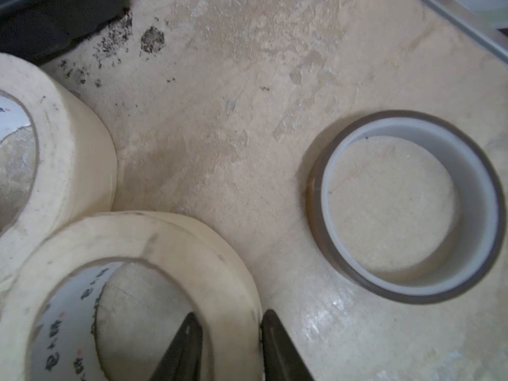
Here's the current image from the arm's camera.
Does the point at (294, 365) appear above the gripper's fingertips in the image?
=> No
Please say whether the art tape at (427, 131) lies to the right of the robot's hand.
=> Yes
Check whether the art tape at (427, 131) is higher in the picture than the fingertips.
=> Yes
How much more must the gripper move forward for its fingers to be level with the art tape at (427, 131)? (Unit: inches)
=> About 2.2 inches
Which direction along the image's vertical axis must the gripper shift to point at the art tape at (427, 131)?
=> Up
